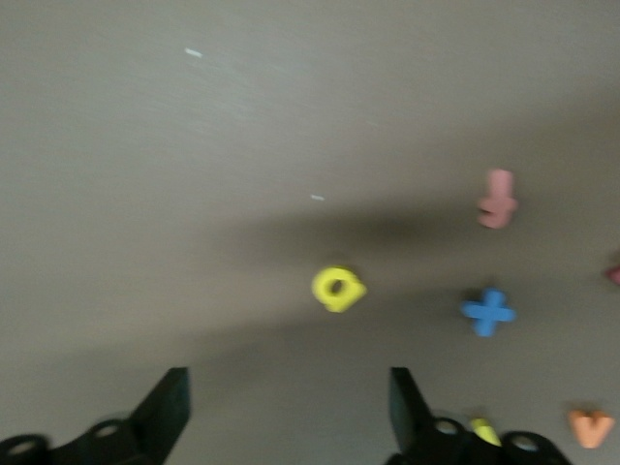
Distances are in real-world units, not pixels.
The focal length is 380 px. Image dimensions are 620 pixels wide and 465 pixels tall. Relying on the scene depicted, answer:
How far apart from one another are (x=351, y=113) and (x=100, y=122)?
14.2 cm

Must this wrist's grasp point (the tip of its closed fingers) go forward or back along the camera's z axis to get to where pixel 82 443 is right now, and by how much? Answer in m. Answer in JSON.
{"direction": "back", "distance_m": 0.063}

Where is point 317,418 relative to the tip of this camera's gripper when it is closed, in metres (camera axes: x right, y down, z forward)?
(0.013, 0.060, 0.087)

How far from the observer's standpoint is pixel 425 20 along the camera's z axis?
7.93 inches

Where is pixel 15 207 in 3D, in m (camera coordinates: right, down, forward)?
(-0.176, -0.017, 0.220)

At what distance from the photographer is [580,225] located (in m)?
0.227

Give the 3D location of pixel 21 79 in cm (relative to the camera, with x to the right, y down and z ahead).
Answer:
(-16.1, -8.7, 20.6)

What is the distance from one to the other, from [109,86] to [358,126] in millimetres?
140

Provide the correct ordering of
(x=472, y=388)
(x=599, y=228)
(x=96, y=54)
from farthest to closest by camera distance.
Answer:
(x=472, y=388) → (x=599, y=228) → (x=96, y=54)

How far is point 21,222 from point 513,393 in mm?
330

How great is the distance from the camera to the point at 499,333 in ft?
0.790

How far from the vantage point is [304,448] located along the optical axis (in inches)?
10.10

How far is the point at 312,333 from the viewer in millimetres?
239

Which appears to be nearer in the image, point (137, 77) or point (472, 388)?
point (137, 77)

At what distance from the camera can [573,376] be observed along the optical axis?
9.77 inches

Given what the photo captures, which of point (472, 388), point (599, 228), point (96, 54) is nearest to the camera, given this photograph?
point (96, 54)

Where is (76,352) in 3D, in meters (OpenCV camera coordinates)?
(-0.153, 0.074, 0.240)

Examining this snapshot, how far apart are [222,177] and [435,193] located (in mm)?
125

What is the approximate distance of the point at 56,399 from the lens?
0.246 metres

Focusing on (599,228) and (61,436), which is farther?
(61,436)

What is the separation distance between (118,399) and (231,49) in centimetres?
23.0

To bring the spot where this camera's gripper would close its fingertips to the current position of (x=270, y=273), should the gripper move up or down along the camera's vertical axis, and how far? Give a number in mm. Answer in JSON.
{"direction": "up", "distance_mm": 40}

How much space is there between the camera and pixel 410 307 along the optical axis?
236mm

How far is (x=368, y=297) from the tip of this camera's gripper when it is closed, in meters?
0.087

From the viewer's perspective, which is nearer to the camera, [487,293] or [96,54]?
[96,54]

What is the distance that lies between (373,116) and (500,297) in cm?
13.5

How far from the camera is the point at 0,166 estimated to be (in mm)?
215
